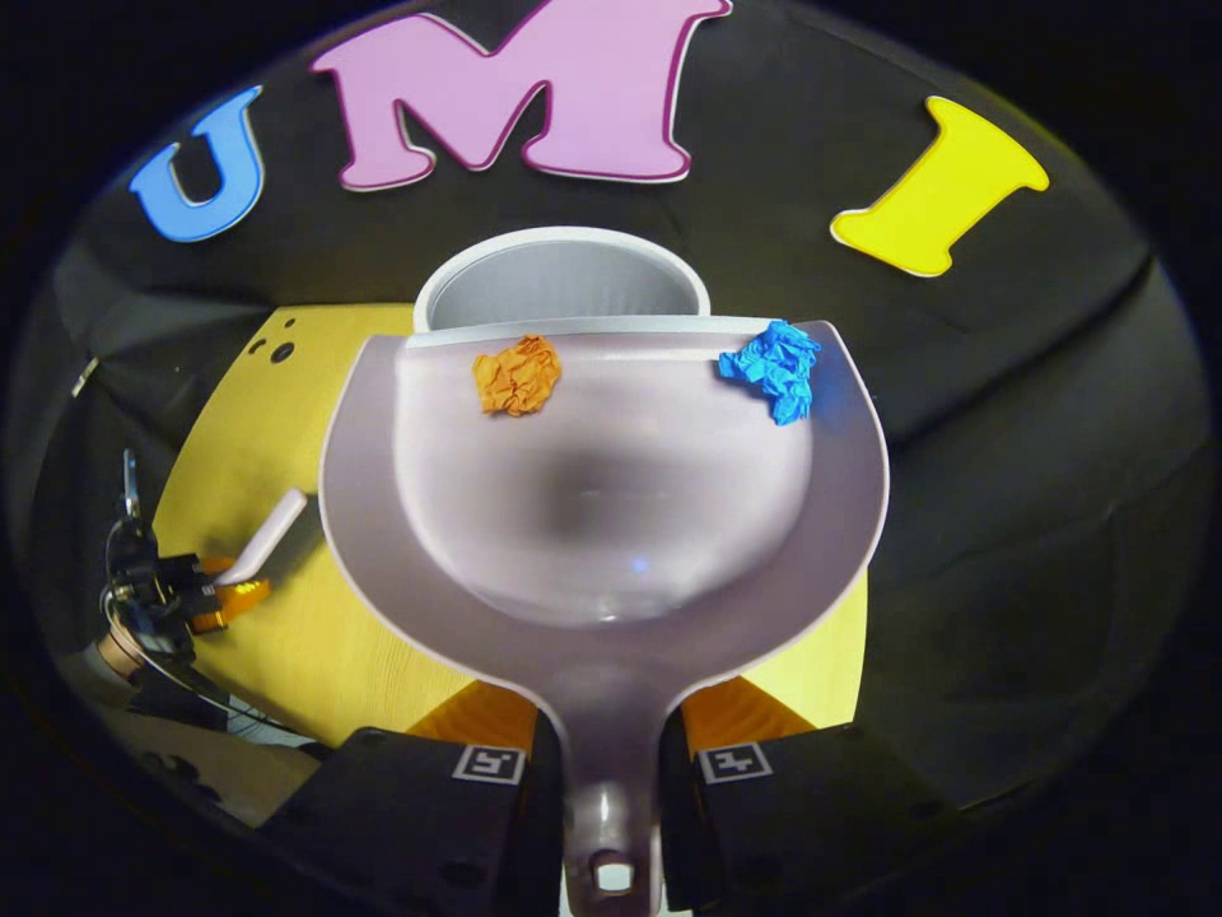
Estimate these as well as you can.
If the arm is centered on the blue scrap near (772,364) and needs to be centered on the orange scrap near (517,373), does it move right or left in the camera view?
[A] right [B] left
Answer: [B] left
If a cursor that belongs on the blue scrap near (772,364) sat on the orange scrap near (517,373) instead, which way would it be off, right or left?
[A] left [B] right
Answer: [A] left
